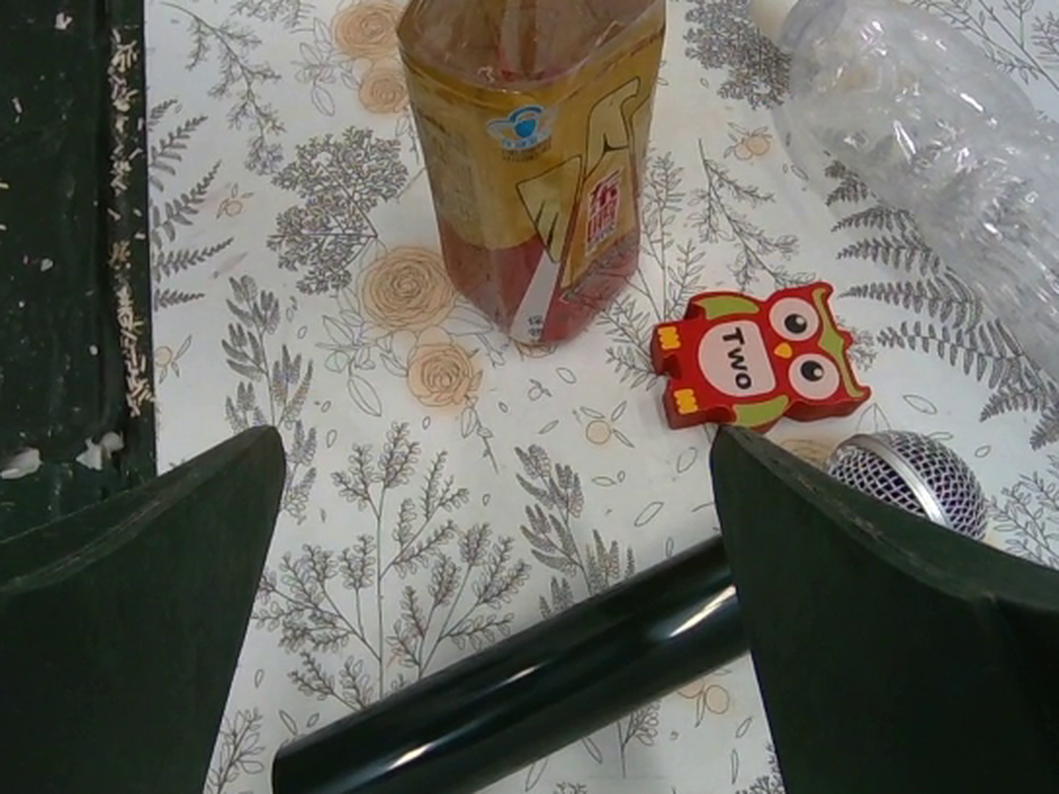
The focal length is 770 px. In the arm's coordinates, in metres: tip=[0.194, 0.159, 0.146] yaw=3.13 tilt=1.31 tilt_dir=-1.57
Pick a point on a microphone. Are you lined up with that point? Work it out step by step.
Microphone: pixel (551, 684)
Where the gripper would land if it went straight down: (516, 562)
Gap right in the picture ≈ 0.011 m
Gap up in the picture ≈ -0.040 m
Picture right, in the arm's axes = (cos(yaw), sin(yaw)) = (cos(3.13), sin(3.13)) = (-1.000, 0.012)
Picture up, in the arm's axes = (-sin(yaw), cos(yaw)) = (-0.012, -1.000)
Move = gap right · picture right + gap up · picture up = 0.011 · (-1.000, 0.012) + (-0.040) · (-0.012, -1.000) = (-0.011, 0.040) m
New position = tip + move = (0.194, 0.159) + (-0.011, 0.040) = (0.183, 0.199) m
Length of the move = √((-0.011)² + 0.040²) = 0.041 m
Lined up (within 0.02 m)? 0.041 ≥ 0.02, so no
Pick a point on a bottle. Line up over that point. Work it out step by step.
Bottle: pixel (1011, 197)
Where the gripper would land if it went straight down: (516, 562)
Gap right in the picture ≈ 0.175 m
Gap up in the picture ≈ 0.115 m
Picture right, in the arm's axes = (cos(yaw), sin(yaw)) = (cos(3.13), sin(3.13)) = (-1.000, 0.012)
Picture up, in the arm's axes = (-sin(yaw), cos(yaw)) = (-0.012, -1.000)
Move = gap right · picture right + gap up · picture up = 0.175 · (-1.000, 0.012) + 0.115 · (-0.012, -1.000) = (-0.176, -0.113) m
New position = tip + move = (0.194, 0.159) + (-0.176, -0.113) = (0.018, 0.046) m
Length of the move = √((-0.176)² + (-0.113)²) = 0.209 m
Lined up already (within 0.02 m)? 0.209 ≥ 0.02, so no
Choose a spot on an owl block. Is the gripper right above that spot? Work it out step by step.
Owl block: pixel (750, 362)
Where the gripper would land if it went straight down: (516, 562)
Gap right in the picture ≈ 0.085 m
Gap up in the picture ≈ 0.066 m
Picture right, in the arm's axes = (cos(yaw), sin(yaw)) = (cos(3.13), sin(3.13)) = (-1.000, 0.012)
Picture up, in the arm's axes = (-sin(yaw), cos(yaw)) = (-0.012, -1.000)
Move = gap right · picture right + gap up · picture up = 0.085 · (-1.000, 0.012) + 0.066 · (-0.012, -1.000) = (-0.086, -0.065) m
New position = tip + move = (0.194, 0.159) + (-0.086, -0.065) = (0.108, 0.094) m
Length of the move = √((-0.086)² + (-0.065)²) = 0.108 m
Lined up (within 0.02 m)? 0.108 ≥ 0.02, so no
